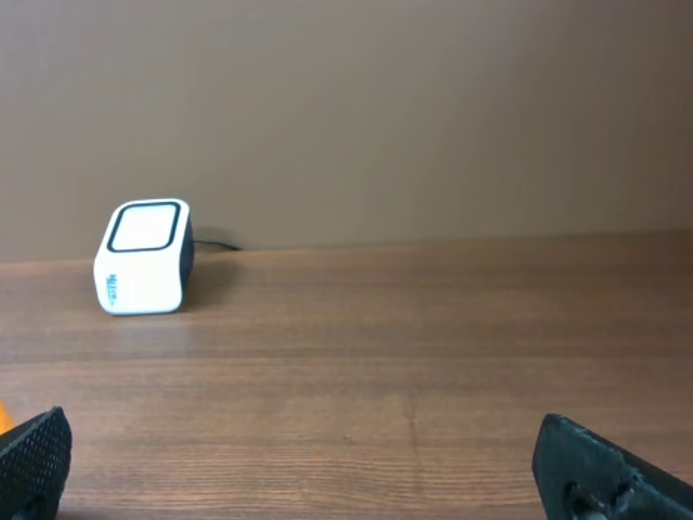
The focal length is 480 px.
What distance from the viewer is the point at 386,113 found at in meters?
0.580

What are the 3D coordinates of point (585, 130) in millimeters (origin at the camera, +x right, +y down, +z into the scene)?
(287, -157, 608)

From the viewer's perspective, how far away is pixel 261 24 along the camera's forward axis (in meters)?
0.526

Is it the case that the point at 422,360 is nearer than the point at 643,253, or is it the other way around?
the point at 422,360

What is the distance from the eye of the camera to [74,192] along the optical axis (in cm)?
59.1

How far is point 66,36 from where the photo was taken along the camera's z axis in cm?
51.3

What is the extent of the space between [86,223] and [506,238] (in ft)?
1.828

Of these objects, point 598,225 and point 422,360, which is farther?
point 598,225

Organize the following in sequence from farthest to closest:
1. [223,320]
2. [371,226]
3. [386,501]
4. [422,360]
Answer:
[371,226] > [223,320] > [422,360] > [386,501]

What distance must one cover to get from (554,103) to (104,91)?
531 mm

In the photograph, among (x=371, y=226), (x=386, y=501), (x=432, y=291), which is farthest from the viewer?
(x=371, y=226)

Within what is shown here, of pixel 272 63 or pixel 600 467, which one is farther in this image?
pixel 272 63

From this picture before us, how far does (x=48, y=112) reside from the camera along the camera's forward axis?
1.791 feet

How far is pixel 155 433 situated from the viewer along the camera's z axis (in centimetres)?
34.3

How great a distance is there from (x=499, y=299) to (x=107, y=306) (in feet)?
1.338

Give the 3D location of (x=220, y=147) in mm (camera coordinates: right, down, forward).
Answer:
(-156, -138, 582)

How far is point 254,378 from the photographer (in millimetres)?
400

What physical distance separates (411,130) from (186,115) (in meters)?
0.272

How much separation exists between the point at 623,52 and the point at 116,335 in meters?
0.634

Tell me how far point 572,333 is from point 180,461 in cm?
35.3

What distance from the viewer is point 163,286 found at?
480mm

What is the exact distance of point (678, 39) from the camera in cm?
57.0

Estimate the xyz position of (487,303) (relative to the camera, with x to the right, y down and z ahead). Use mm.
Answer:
(142, 45, 506)
